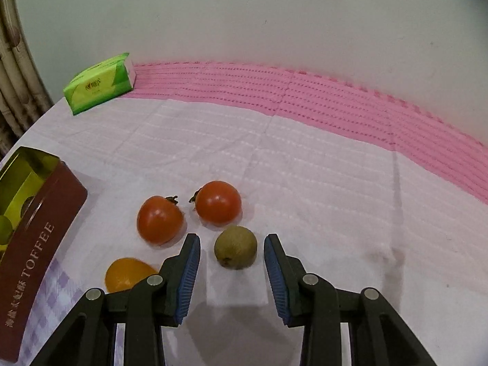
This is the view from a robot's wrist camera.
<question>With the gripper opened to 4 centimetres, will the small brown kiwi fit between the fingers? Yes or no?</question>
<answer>Yes.</answer>
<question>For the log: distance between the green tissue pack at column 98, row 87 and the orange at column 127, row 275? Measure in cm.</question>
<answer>34.2</answer>
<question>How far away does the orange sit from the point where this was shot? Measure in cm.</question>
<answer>10.1</answer>
